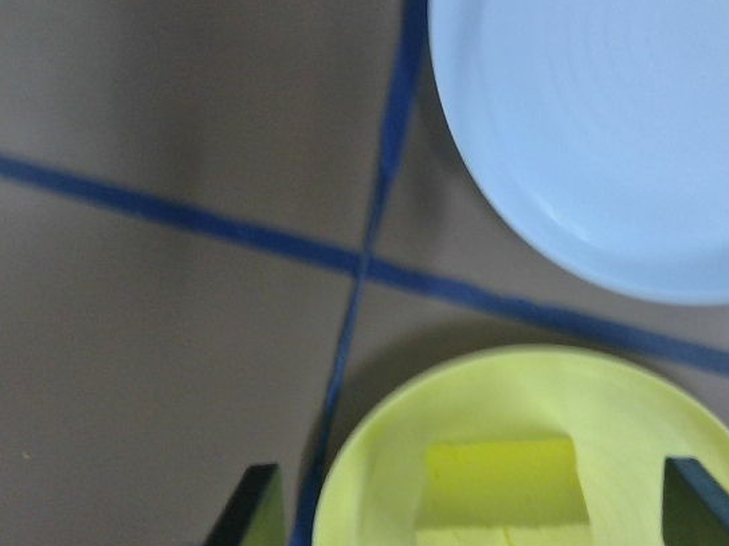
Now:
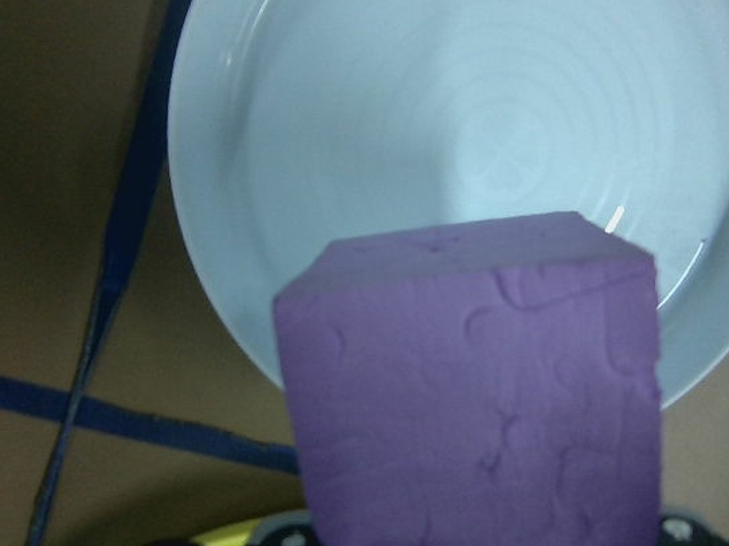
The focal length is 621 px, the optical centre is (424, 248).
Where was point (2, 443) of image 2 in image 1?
[315, 288]
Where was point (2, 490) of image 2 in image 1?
[315, 325]
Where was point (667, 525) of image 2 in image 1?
on the gripper
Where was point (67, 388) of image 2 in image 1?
[360, 246]
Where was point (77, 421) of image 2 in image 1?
[366, 273]
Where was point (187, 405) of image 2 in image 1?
[445, 261]
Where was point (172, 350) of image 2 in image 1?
[434, 216]
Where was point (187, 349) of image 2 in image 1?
[445, 215]
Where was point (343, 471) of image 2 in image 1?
moved
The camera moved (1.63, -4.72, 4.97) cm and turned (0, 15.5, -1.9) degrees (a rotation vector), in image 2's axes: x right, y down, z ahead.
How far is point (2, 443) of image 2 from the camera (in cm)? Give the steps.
Same point in image 1: (315, 288)
Lens distortion: small
With the camera's turn undone = (315, 288) rotated by (0, -15.5, 1.9) degrees = (127, 285)
Parallax in y = 285 - 443 = -158 px
Pixels from centre = 285 - 248 = 37 px
Depth = (focal length × move down - pixels from centre × move ahead) / parallax = (621 × (-4.72) - 37 × 4.97) / (-158) = (-2931.12 - 183.89) / (-158) = -3115.01 / (-158) = 19.7 cm
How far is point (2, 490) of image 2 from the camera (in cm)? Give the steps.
Same point in image 1: (315, 325)
Lens distortion: small
With the camera's turn undone = (315, 325) rotated by (0, -15.5, 1.9) degrees = (126, 325)
Parallax in y = 325 - 490 = -165 px
Pixels from centre = 325 - 248 = 77 px
Depth = (focal length × move down - pixels from centre × move ahead) / parallax = (621 × (-4.72) - 77 × 4.97) / (-165) = (-2931.12 - 382.69) / (-165) = -3313.81 / (-165) = 20.1 cm
